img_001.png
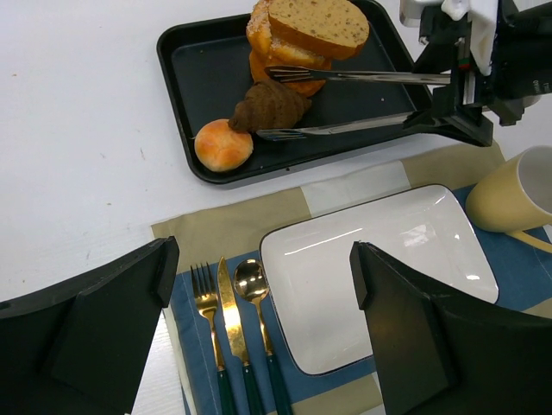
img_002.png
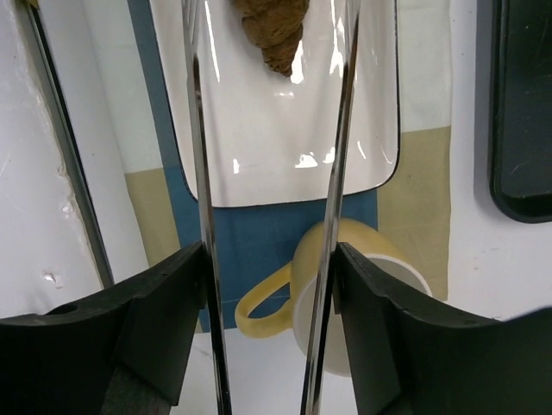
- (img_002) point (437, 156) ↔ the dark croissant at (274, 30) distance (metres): 0.15
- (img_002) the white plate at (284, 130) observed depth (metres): 0.24
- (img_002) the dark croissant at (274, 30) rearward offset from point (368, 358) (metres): 0.11
